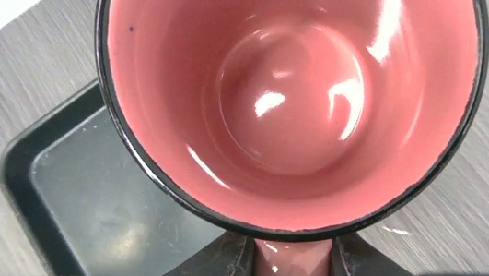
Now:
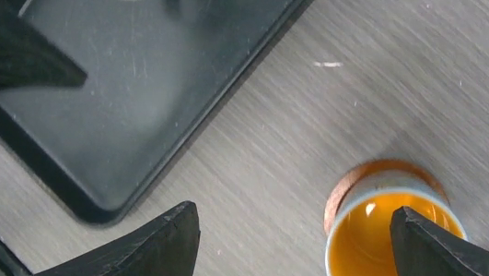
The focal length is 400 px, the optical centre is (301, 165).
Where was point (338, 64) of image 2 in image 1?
[407, 233]
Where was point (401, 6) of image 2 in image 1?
[474, 192]
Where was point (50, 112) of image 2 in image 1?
[94, 215]
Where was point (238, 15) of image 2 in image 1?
hidden
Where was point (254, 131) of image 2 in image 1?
out of view
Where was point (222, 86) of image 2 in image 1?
hidden
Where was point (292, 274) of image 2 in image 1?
out of view
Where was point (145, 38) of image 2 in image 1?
hidden
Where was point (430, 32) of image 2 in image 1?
out of view
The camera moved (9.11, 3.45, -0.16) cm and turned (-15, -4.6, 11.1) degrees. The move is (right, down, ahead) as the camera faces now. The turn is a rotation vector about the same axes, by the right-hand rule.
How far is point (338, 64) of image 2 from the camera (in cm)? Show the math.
Match in image 1: (407, 233)
Lens distortion: small
With the camera's turn undone = (407, 233) rotated by (15, 4.6, -11.1) degrees = (443, 103)
Parallax in x = 443 - 338 = 105 px
Pixels from centre = 443 - 301 = 142 px
Depth = (focal length * move right - pixels from centre * move ahead) / parallax = (400 * 9.11 - 142 * (-0.16)) / 105 = (3644 - (-22.72)) / 105 = 3666.72 / 105 = 34.9 cm
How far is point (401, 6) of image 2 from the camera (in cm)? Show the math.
Match in image 1: (474, 192)
Lens distortion: small
With the camera's turn undone = (474, 192) rotated by (15, 4.6, -11.1) degrees = (511, 46)
Parallax in x = 511 - 401 = 110 px
Pixels from centre = 511 - 301 = 210 px
Depth = (focal length * move right - pixels from centre * move ahead) / parallax = (400 * 9.11 - 210 * (-0.16)) / 110 = (3644 - (-33.6)) / 110 = 3677.6 / 110 = 33.4 cm
